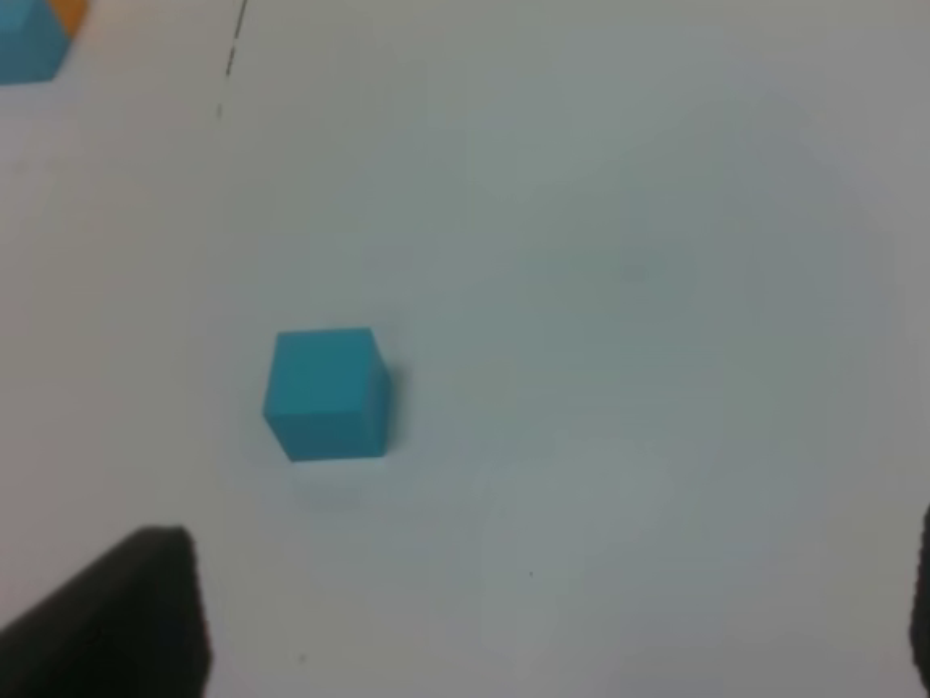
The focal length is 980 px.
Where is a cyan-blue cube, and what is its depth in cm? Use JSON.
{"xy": [328, 393], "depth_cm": 39.4}
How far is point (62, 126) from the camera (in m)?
0.571
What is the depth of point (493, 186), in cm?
51.8
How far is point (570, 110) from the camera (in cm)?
55.3
